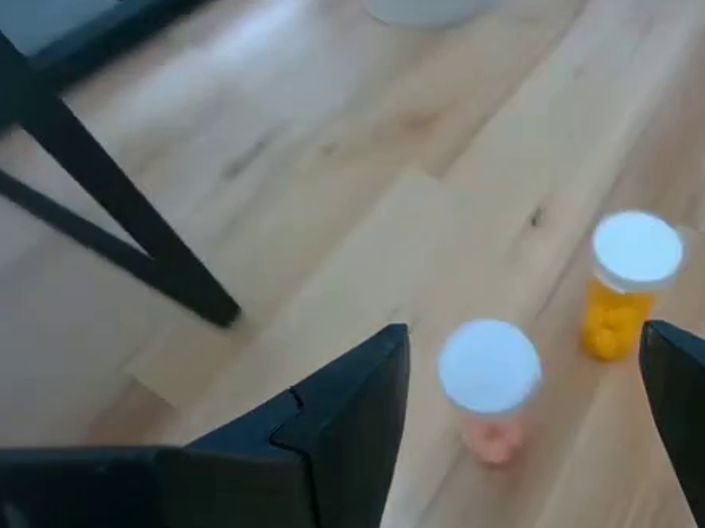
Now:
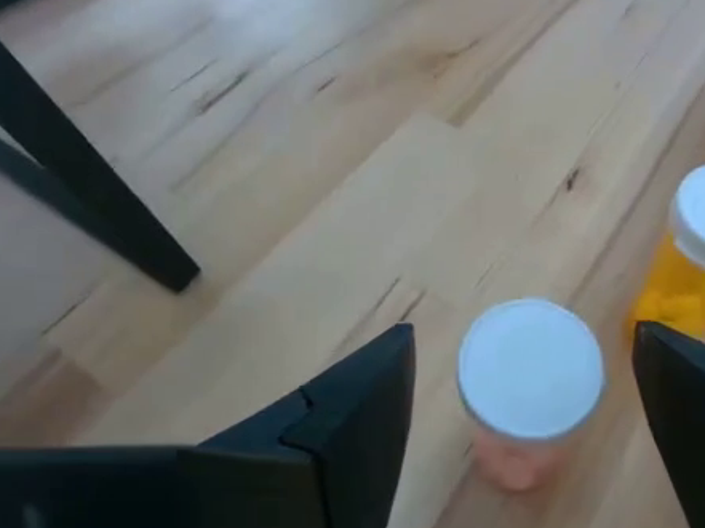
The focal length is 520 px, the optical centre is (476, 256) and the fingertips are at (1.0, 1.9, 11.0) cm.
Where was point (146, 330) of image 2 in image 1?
[202, 360]
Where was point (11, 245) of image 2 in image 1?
[93, 299]
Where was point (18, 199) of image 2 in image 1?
[98, 264]
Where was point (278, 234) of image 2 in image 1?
[301, 276]
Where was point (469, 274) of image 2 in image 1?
[452, 302]
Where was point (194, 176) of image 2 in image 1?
[230, 231]
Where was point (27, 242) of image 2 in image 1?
[105, 295]
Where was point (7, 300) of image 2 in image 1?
[92, 341]
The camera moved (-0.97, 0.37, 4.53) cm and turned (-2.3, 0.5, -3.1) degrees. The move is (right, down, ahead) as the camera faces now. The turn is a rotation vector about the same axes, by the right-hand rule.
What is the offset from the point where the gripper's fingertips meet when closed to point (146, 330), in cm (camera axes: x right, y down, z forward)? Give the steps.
Same point in image 1: (202, 360)
Lens distortion: small
Without the rotation = (202, 360) rotated by (2.3, -0.5, 3.1) degrees = (193, 324)
Shift in x = 193 − 146 = 47 px
Pixels from centre = 193 − 476 = -283 px
Depth = (focal length × move right − pixels from centre × move ahead) ÷ shift = (520 × (-0.97) − (-283) × 4.53) ÷ 47 = (-504.4 − (-1281.99)) ÷ 47 = 777.59 ÷ 47 = 16.5 cm
Right of the camera = (x − centre x) × depth ÷ focal length = (146 − 476) × 16.5 ÷ 520 = -10.5 cm
Down from the camera = (y − centre y) × depth ÷ focal length = (330 − 256) × 16.5 ÷ 520 = 2.3 cm
From the fingertips = (right, down, depth) − fingertips = (-10.5, 2.3, 16.5) − (1.0, 1.9, 11.0) = (-11.5, 0.4, 5.5) cm
Between the fingers? no
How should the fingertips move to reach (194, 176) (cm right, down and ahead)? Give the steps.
Same point in image 1: (230, 231)
Lens distortion: small
Without the rotation = (230, 231) rotated by (2.3, -0.5, 3.1) degrees = (226, 196)
Shift in x = 226 − 194 = 32 px
Pixels from centre = 226 − 476 = -250 px
Depth = (focal length × move right − pixels from centre × move ahead) ÷ shift = (520 × (-0.97) − (-250) × 4.53) ÷ 32 = (-504.4 − (-1132.5)) ÷ 32 = 628.1 ÷ 32 = 19.6 cm
Right of the camera ≈ -10.8 cm
Down from the camera ≈ -3.0 cm
From the fingertips = (right, down, depth) − fingertips = (-10.8, -3.0, 19.6) − (1.0, 1.9, 11.0) = (-11.8, -4.9, 8.6) cm
Between the fingers? no
